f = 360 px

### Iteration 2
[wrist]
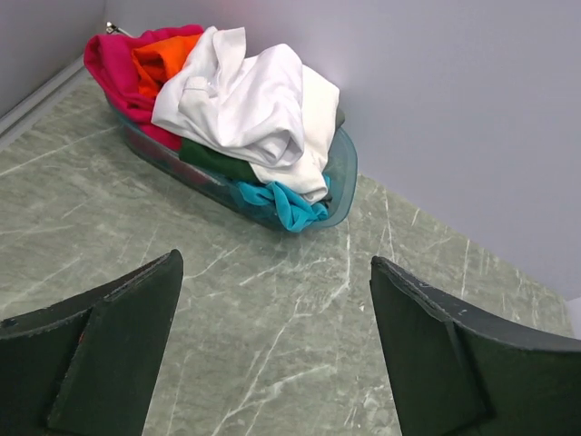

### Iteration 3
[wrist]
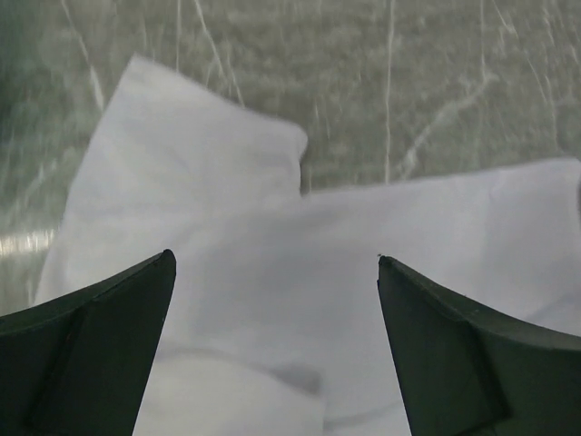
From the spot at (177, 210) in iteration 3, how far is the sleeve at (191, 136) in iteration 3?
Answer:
6.2 centimetres
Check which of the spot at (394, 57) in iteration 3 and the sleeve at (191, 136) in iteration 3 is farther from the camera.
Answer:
the spot at (394, 57) in iteration 3

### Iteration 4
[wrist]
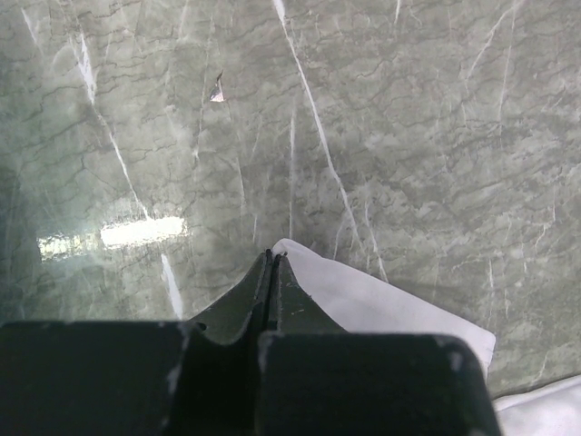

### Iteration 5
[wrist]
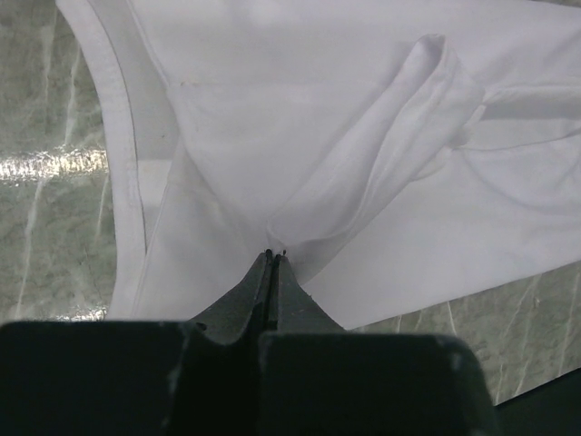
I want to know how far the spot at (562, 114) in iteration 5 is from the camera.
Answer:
29.6 centimetres
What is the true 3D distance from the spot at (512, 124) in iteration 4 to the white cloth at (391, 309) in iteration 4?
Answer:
13.3 centimetres
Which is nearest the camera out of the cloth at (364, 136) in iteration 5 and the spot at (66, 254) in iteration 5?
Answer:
the spot at (66, 254) in iteration 5
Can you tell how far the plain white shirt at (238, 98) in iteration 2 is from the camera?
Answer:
45.2 centimetres
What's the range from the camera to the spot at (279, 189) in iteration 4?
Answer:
18.4 centimetres
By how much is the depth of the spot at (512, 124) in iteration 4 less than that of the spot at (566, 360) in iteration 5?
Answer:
10.2 centimetres
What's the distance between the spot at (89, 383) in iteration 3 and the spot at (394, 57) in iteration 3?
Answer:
36.6 centimetres
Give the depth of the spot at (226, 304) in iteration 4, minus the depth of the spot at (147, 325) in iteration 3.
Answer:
-3.2 centimetres
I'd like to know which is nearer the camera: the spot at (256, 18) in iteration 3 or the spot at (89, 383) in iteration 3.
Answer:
the spot at (89, 383) in iteration 3
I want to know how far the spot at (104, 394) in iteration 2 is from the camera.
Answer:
8.9 centimetres
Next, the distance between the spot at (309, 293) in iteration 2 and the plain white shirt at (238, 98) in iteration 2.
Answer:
28.0 centimetres
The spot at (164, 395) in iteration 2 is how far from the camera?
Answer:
35.3 centimetres
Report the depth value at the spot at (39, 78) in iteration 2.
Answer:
48.5 centimetres
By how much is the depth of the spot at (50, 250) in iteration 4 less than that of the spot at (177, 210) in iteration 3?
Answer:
12.2 centimetres
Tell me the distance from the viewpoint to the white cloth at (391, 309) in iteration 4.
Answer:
19.6 centimetres
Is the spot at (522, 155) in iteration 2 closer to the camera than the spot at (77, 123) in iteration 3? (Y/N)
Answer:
N
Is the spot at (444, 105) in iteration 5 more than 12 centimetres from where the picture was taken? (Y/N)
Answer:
Y
